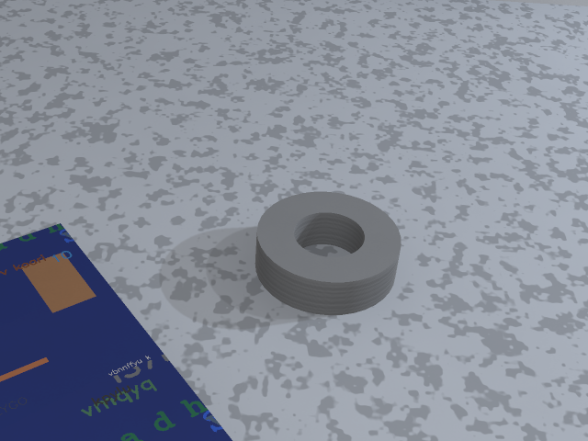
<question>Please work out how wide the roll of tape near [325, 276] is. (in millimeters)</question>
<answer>~63 mm</answer>
